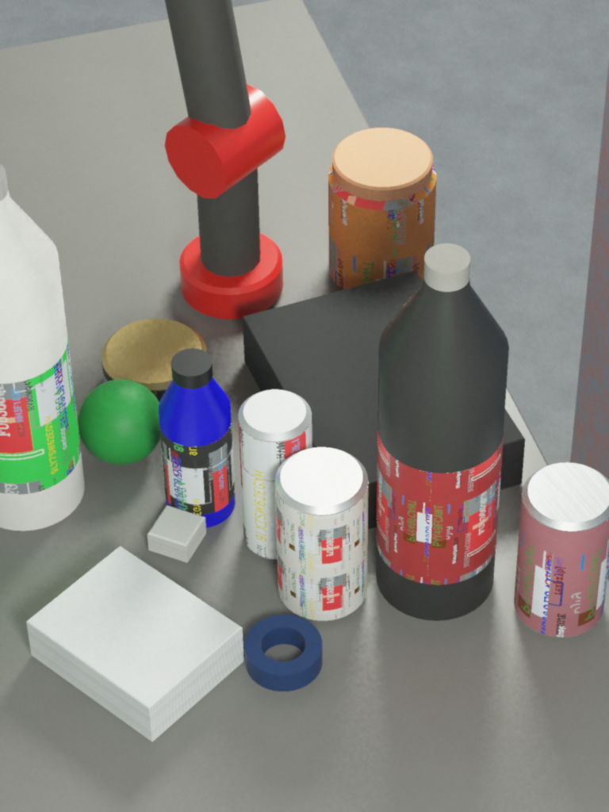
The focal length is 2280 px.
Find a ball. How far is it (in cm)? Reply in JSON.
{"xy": [120, 422], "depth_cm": 174.7}
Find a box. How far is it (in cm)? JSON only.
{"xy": [135, 642], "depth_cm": 161.2}
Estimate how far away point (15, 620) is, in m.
1.680
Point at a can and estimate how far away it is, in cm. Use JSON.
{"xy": [322, 534], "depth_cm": 160.4}
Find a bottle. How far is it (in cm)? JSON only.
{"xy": [197, 440], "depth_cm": 167.7}
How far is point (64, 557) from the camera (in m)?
1.724
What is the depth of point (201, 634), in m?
1.617
